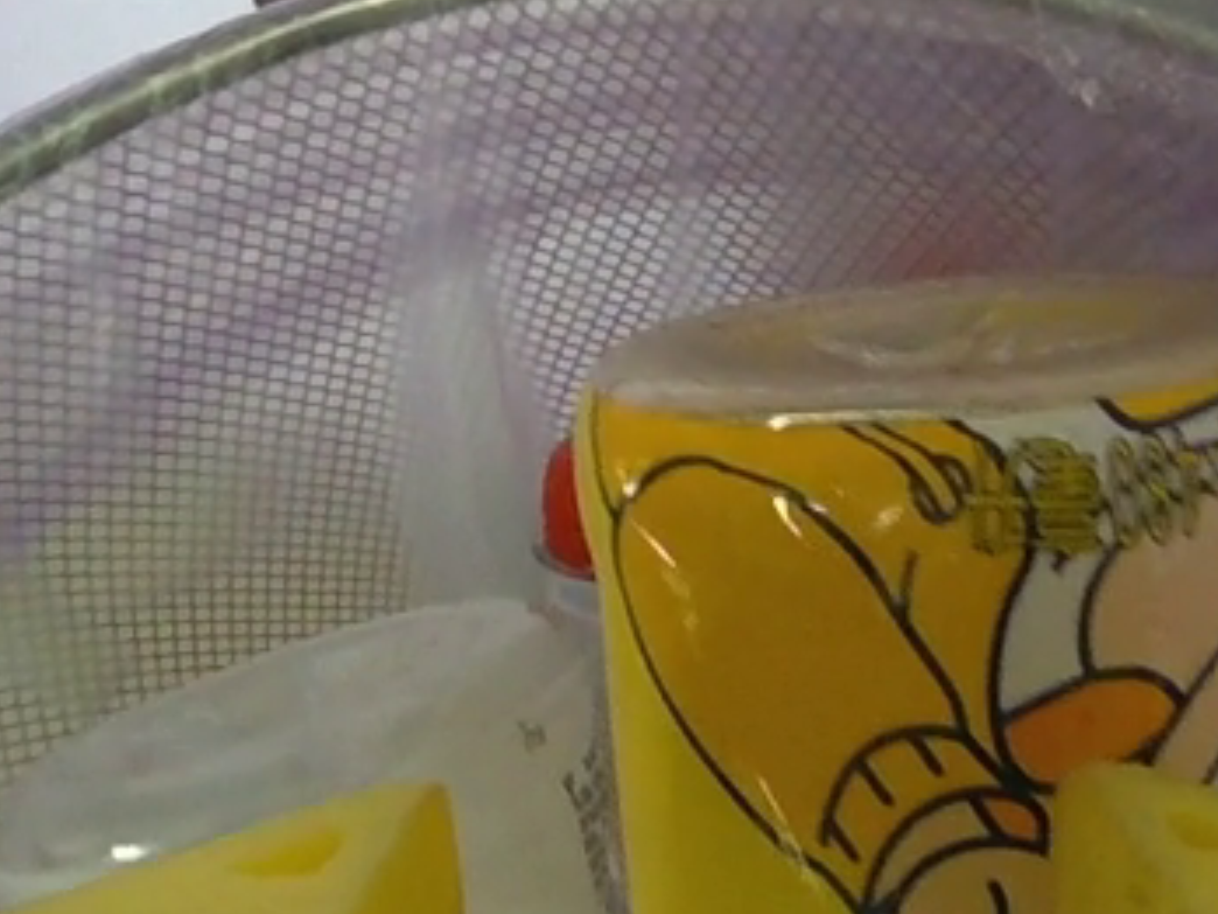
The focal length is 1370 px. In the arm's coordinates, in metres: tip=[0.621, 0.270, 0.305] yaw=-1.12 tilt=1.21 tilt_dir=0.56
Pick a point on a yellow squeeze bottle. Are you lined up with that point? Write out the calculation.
Yellow squeeze bottle: pixel (964, 583)
Where the gripper would land if it went straight down: (753, 837)
Gap right in the image: about 0.018 m
Gap up in the image: about 0.011 m
Image right, in the arm's axes = (cos(yaw), sin(yaw)) = (cos(-1.12), sin(-1.12)) = (0.436, -0.900)
Image up, in the arm's axes = (-sin(yaw), cos(yaw)) = (0.900, 0.436)
Move = gap right * image right + gap up * image up = 0.018 * (0.436, -0.900) + 0.011 * (0.900, 0.436) = (0.018, -0.011) m
Goal = tip + move = (0.621, 0.270) + (0.018, -0.011) = (0.639, 0.259) m
Distance to move = sqrt(0.018^2 + (-0.011)^2) = 0.021 m
Lined up (within 0.02 m)? 0.021 >= 0.02, so no
